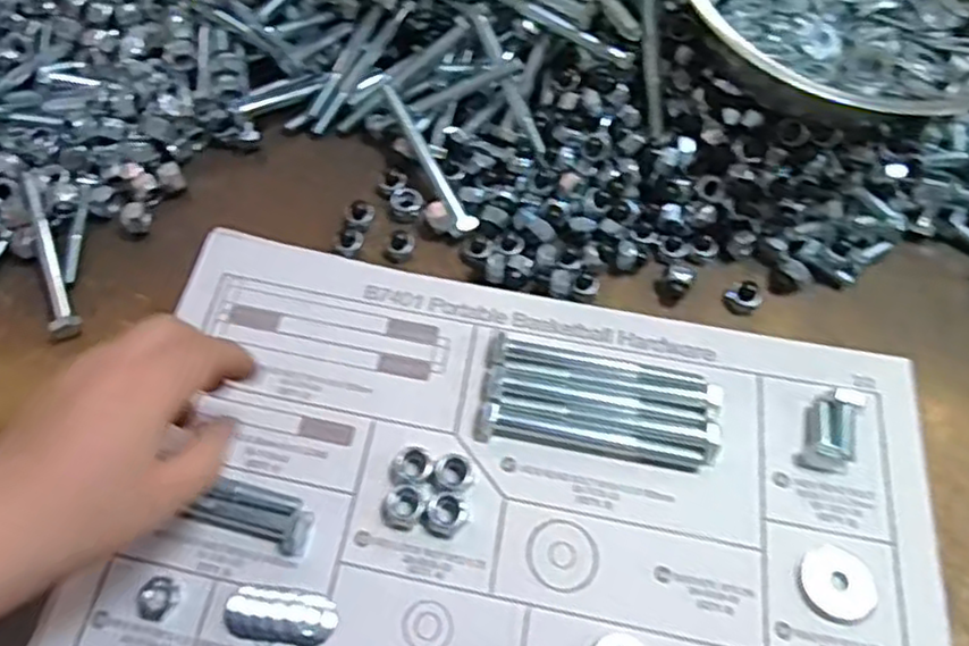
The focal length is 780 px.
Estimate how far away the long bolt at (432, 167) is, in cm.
47.5
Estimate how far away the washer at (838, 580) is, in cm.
34.3
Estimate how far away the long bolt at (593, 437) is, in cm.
37.8
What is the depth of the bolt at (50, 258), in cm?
44.9
